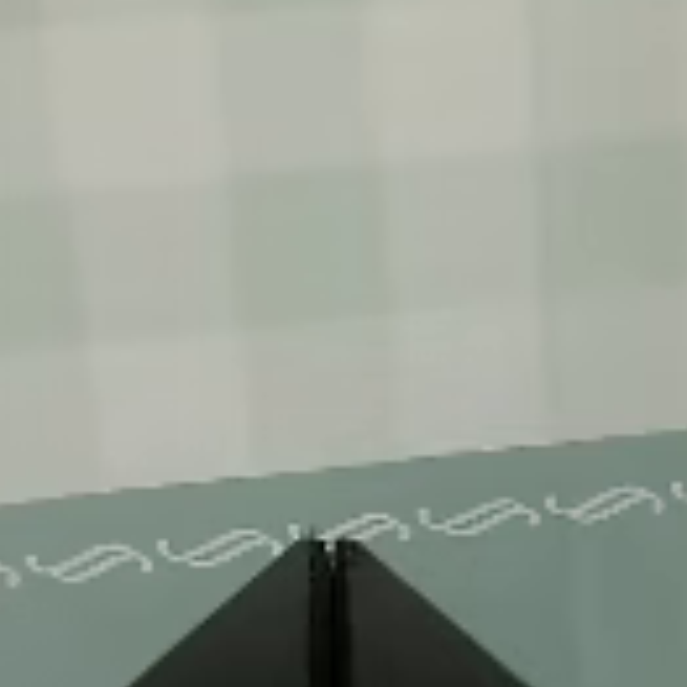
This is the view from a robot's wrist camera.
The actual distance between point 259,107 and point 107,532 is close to 11.9 centimetres.
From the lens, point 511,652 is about 34.6 centimetres away.
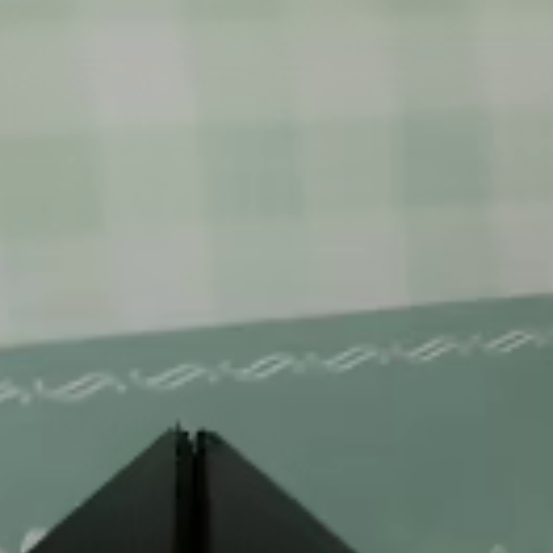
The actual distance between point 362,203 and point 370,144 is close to 2.3 centimetres.
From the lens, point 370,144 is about 39.8 centimetres away.
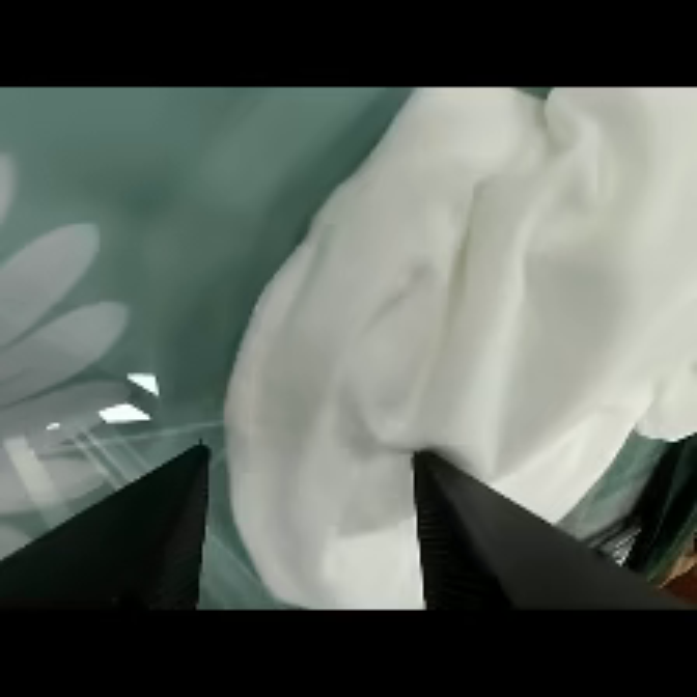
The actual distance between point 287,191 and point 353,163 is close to 2.0 centimetres.
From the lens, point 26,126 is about 12.3 centimetres away.
